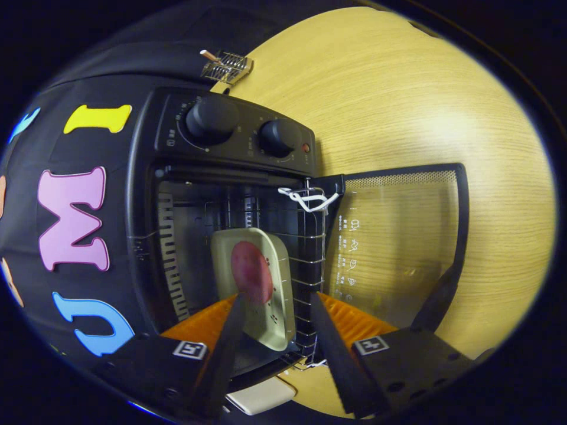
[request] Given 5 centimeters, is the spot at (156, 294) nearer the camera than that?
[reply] no
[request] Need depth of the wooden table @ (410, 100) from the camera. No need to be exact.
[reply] 13 centimeters
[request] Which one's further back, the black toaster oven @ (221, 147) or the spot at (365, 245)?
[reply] the spot at (365, 245)
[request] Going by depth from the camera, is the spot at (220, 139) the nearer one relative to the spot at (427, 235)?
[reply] yes
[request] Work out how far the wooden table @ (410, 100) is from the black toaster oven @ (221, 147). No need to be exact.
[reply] 20 centimeters
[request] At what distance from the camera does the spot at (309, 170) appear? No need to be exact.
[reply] 18 centimeters
